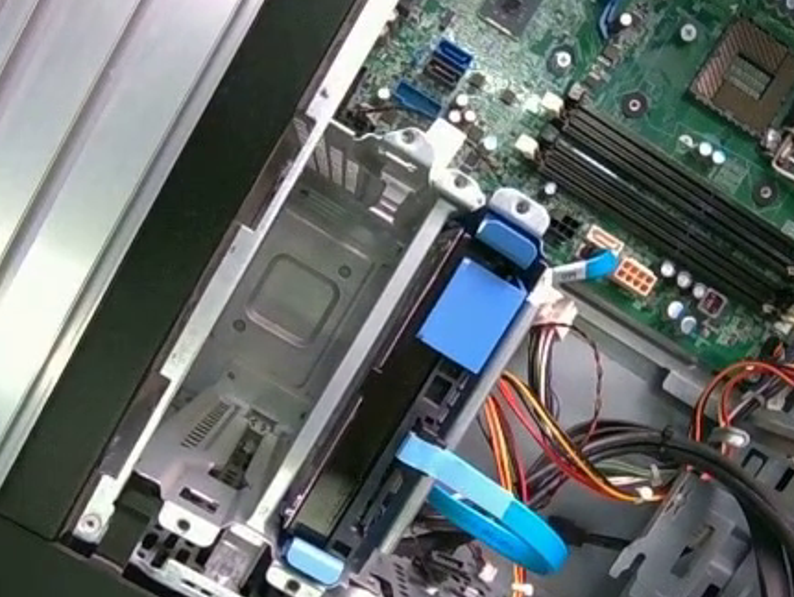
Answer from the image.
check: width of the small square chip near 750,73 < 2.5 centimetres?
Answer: no
